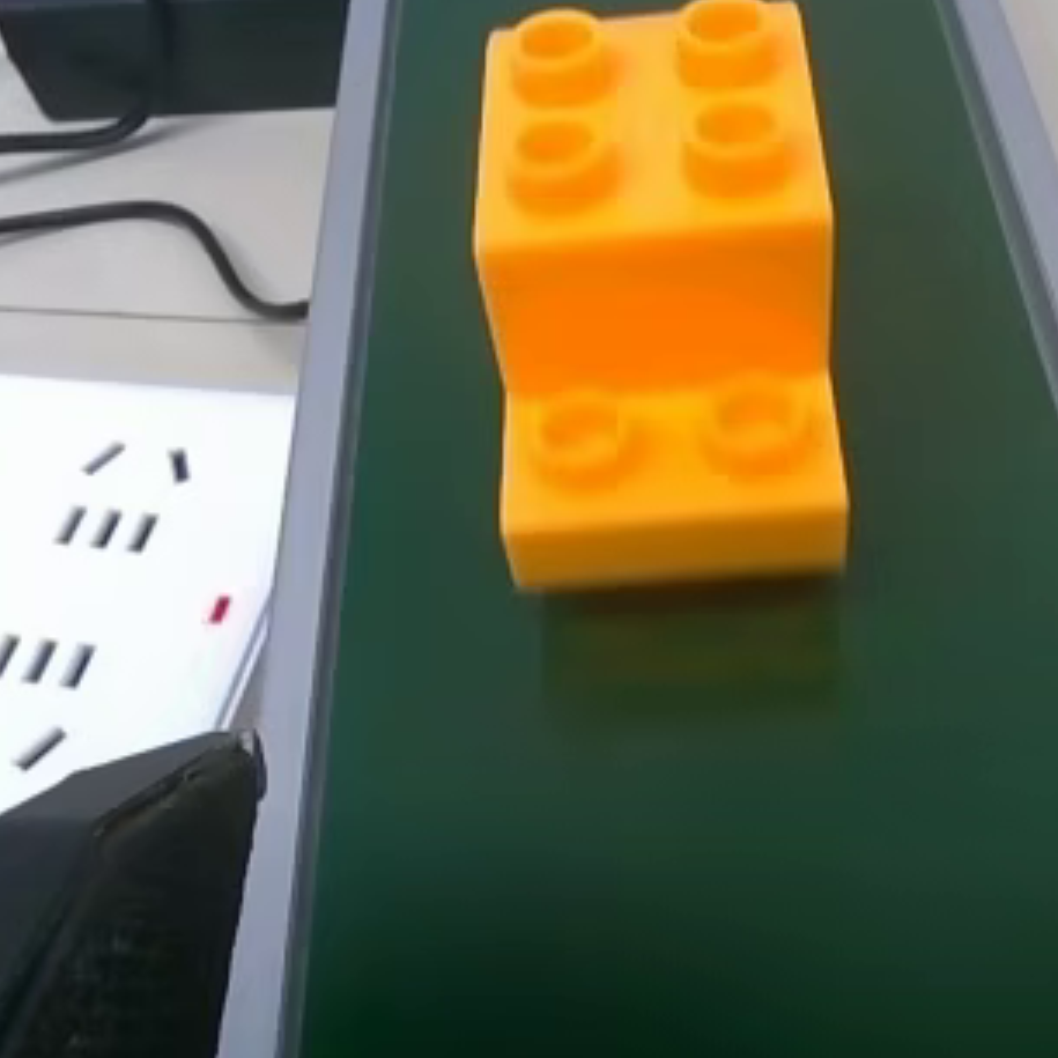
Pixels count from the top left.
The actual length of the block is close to 5.9 cm.
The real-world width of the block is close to 3.2 cm.
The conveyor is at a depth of 11.5 cm.
